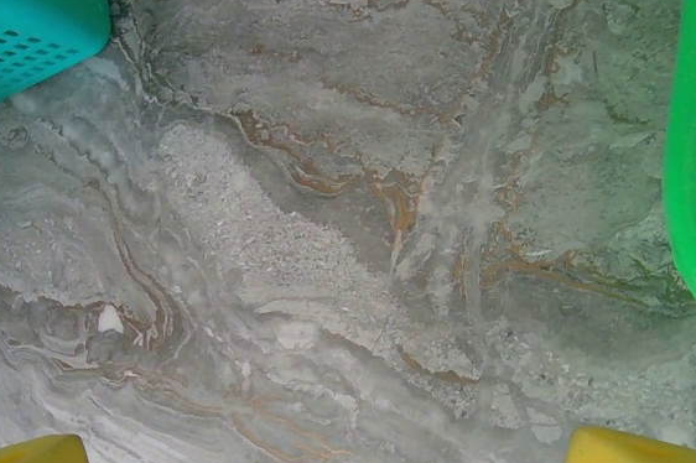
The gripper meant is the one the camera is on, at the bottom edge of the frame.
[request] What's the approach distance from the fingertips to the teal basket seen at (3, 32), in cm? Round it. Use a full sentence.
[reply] The approach depth from the fingertips to the teal basket is about 21 cm.
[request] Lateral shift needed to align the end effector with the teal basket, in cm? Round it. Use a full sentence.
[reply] For the fingers to line up with the teal basket, the hand should shift 17 cm left.
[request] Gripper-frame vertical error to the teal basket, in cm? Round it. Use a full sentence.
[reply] In the gripper's frame, the teal basket sits relative to its pointing line, up or down, at 8 cm up.
